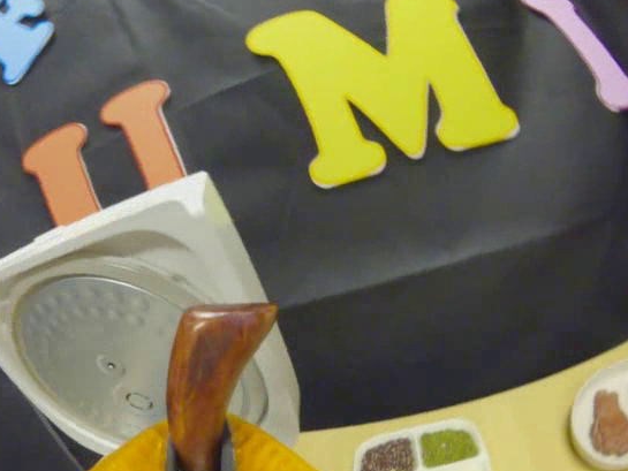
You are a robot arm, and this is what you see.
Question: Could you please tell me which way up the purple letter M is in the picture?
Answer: The letter M is actually yellow, and it appears upright with a slight tilt.

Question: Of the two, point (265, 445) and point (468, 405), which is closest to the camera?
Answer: point (265, 445)

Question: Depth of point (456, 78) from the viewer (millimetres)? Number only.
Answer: 497

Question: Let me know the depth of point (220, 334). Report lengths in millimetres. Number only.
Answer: 95

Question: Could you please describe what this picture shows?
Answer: Colourful letters lie on a dark surface, with a white lid-like object with a metal inside, a glossy brown handle-like piece, and small dishes of food along a pale curved edge.

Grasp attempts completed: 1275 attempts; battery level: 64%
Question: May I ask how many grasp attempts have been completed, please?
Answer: 1275 attempts

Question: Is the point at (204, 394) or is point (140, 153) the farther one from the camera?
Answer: point (140, 153)

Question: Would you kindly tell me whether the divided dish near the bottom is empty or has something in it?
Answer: It has something in both of its visible sections.

